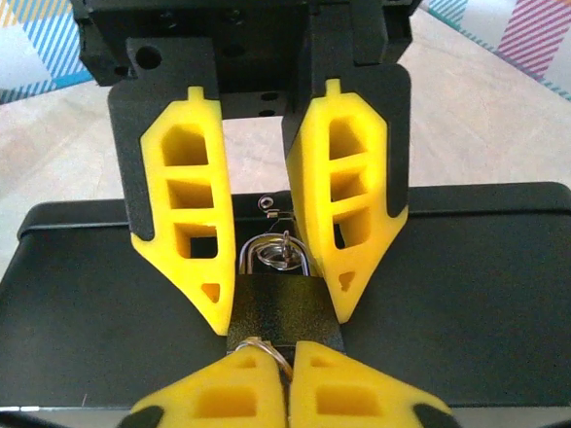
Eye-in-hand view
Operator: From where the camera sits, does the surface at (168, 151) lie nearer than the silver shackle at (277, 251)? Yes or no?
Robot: Yes.
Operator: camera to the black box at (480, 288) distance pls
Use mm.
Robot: Close to 129 millimeters.
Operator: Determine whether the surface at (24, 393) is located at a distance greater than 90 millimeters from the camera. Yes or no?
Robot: Yes.
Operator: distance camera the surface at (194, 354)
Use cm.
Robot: Close to 12.3 centimeters.
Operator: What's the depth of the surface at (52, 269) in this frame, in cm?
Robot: It's roughly 14.6 centimeters from the lens.
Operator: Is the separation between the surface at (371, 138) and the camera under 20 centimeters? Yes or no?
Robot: Yes.
